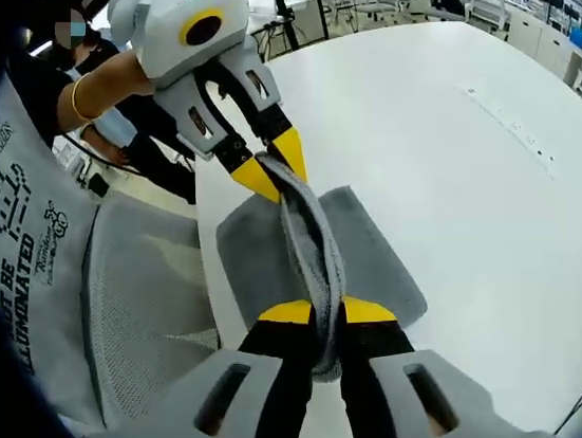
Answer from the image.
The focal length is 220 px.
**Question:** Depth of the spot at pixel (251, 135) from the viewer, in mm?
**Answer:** About 411mm.

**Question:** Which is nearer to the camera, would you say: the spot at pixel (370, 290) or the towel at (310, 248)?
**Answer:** The closer one is the towel at (310, 248).

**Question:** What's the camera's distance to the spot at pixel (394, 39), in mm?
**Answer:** Maybe 467mm.

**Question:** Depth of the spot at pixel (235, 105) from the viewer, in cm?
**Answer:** Somewhere near 50.0cm.

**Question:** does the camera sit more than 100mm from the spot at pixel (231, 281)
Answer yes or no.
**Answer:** yes

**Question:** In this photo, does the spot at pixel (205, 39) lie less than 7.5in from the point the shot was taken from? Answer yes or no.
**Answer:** yes

